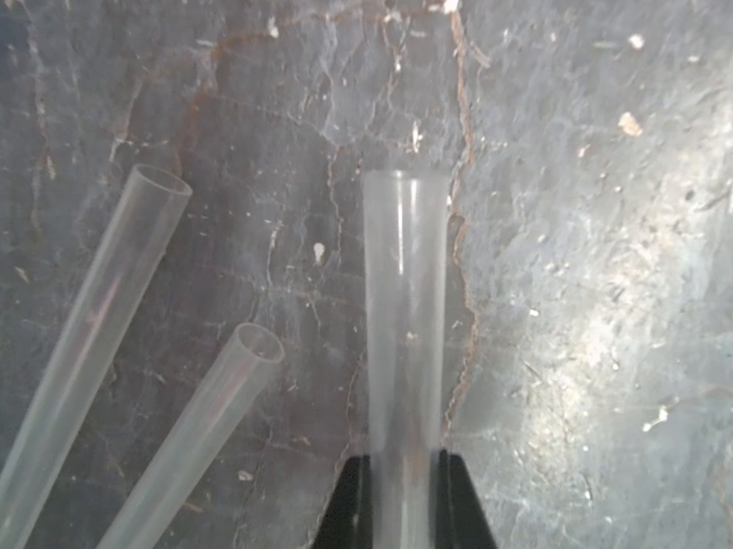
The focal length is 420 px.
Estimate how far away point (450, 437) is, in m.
0.12
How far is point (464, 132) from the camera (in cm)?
11.2
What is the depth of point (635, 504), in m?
0.12
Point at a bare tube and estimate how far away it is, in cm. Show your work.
Location: (245, 367)
Edge pixels: (143, 474), (185, 501)
Size in the image = sqrt((185 - 143)^2 + (501 - 474)^2) = 50 px
Physical size: about 1.6 cm
Depth = focal length * physical size / size in the image = 420 * 1.6 / 50 = 13.4 cm
